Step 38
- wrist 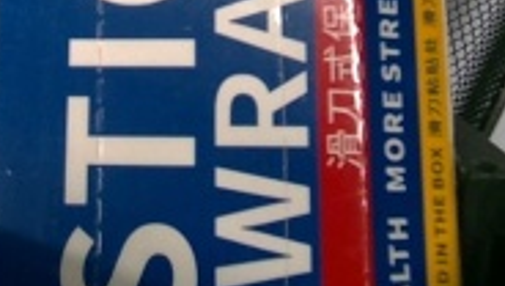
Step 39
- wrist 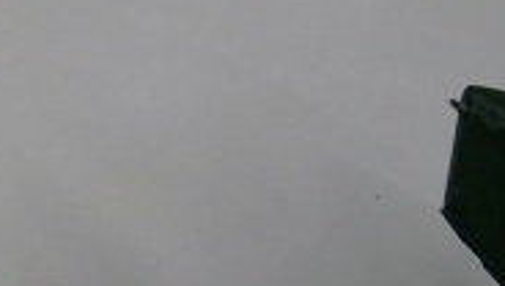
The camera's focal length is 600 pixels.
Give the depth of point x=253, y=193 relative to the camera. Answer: 0.18 m.
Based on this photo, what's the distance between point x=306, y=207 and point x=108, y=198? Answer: 0.06 m.
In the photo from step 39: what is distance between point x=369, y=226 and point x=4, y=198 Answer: 0.11 m.
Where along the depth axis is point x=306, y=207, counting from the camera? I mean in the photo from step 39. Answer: 0.18 m.
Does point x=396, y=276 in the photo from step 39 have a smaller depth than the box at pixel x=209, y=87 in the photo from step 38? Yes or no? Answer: No.
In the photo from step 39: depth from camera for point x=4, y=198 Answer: 0.17 m.
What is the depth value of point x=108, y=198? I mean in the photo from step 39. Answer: 0.18 m.
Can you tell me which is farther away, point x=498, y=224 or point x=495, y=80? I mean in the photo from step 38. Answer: Point x=495, y=80.
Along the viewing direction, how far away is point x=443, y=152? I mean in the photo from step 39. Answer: 0.19 m.
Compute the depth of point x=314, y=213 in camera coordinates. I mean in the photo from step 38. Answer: 0.06 m.
